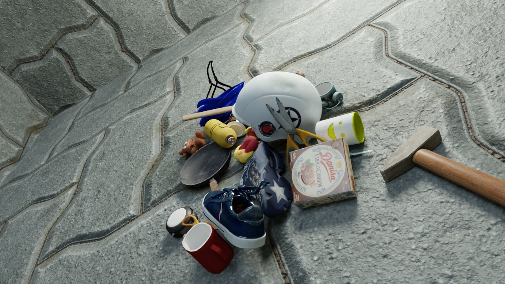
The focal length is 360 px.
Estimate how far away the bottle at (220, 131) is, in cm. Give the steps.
Edges: (206, 122), (235, 143)
Physical size ≈ 12.0 cm
Size in pixels = √((235 - 206)² + (143 - 122)²) = 36 px
Depth = focal length × physical size / size in pixels = 360 × 12.0 / 36 = 120.0 cm
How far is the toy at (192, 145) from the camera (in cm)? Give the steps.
Edges: (204, 134), (182, 156)
Physical size ≈ 11.9 cm
Size in pixels = √((204 - 182)² + (156 - 134)²) = 31 px
Depth = focal length × physical size / size in pixels = 360 × 11.9 / 31 = 138.2 cm
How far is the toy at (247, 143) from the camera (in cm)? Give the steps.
Edges: (253, 129), (237, 160)
Physical size ≈ 11.3 cm
Size in pixels = √((253 - 237)² + (160 - 129)²) = 35 px
Depth = focal length × physical size / size in pixels = 360 × 11.3 / 35 = 116.2 cm
